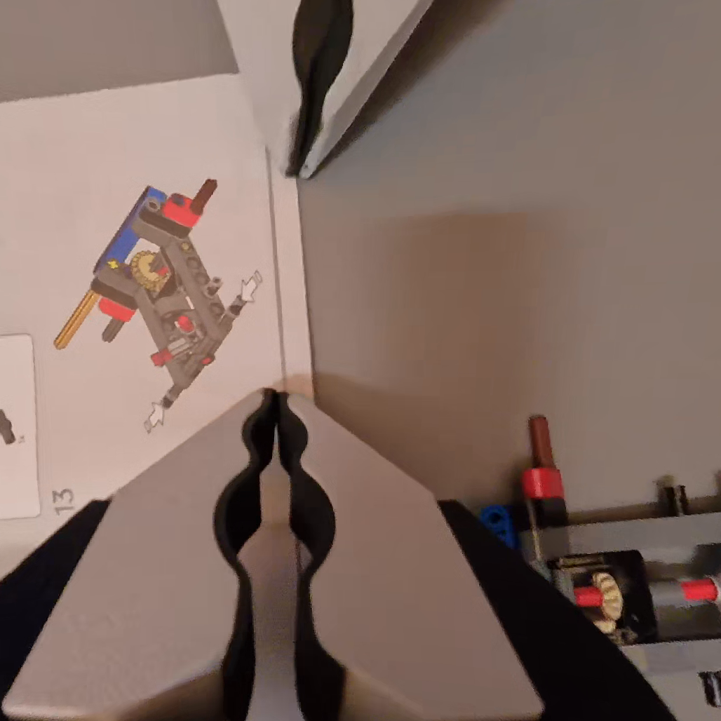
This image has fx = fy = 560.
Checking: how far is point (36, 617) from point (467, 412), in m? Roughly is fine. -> 0.13 meters
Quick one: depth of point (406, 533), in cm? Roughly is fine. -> 9 centimeters
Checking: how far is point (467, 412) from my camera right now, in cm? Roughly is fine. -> 17 centimeters
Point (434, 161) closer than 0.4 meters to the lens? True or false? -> true
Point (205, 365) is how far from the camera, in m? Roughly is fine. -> 0.16 meters
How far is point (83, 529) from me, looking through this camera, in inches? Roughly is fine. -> 3 inches
